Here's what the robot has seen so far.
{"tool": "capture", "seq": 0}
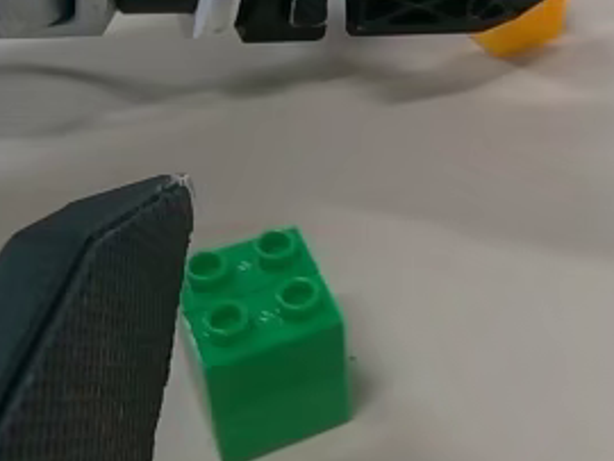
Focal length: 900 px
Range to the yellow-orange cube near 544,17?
31.2 centimetres
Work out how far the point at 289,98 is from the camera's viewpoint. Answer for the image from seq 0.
30.2 centimetres
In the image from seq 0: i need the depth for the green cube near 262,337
19.0 centimetres
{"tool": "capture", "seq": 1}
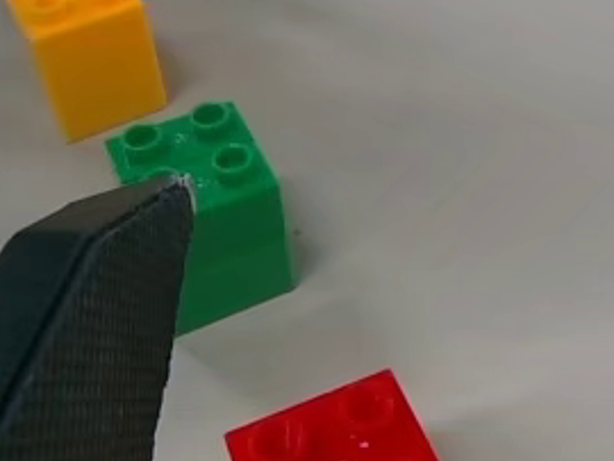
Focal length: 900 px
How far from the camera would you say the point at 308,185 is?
23.7 centimetres
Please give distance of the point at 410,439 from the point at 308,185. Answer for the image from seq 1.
9.9 centimetres
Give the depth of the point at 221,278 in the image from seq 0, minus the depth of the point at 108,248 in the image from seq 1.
11.8 centimetres
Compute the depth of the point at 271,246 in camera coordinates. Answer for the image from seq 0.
20.7 centimetres
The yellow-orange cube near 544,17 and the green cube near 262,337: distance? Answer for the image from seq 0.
18.3 centimetres
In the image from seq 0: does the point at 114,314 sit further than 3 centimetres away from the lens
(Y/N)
Y
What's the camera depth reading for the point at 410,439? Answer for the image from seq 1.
15.1 centimetres
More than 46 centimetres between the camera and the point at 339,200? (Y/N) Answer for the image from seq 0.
N
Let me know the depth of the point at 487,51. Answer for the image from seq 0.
31.7 centimetres
